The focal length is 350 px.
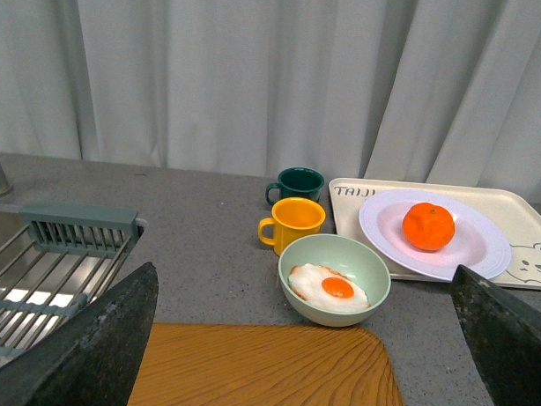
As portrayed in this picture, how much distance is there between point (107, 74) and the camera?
0.640 m

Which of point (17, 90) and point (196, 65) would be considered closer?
point (196, 65)

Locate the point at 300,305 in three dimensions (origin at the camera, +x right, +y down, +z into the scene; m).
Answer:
(0.034, 0.115, 0.393)

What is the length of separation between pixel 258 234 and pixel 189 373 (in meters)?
0.221

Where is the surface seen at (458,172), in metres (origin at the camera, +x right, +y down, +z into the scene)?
(0.364, -0.060, 0.679)

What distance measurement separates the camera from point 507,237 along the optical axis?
23.28 inches

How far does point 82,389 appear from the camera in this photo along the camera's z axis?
6.6 centimetres

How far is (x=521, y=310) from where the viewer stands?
7.8cm

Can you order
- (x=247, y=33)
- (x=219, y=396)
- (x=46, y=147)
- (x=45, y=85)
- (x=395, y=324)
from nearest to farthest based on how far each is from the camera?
1. (x=219, y=396)
2. (x=395, y=324)
3. (x=247, y=33)
4. (x=45, y=85)
5. (x=46, y=147)

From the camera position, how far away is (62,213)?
1.918ft

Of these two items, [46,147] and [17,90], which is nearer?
[17,90]

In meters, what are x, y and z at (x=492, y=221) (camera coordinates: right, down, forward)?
(0.368, 0.031, 0.580)

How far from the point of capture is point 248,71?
2.027 ft

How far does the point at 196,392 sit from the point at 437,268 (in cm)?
36.7

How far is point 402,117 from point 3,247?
2.315ft

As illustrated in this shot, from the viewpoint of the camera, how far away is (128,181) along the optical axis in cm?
69.6

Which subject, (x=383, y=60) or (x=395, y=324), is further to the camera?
(x=383, y=60)

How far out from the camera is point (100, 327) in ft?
0.232

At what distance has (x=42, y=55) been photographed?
636 mm

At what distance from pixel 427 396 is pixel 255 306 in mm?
212

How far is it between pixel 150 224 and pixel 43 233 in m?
0.201

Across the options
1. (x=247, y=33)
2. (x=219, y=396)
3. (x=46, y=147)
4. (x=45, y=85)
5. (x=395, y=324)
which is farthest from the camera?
(x=46, y=147)

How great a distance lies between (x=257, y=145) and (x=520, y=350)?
641 mm
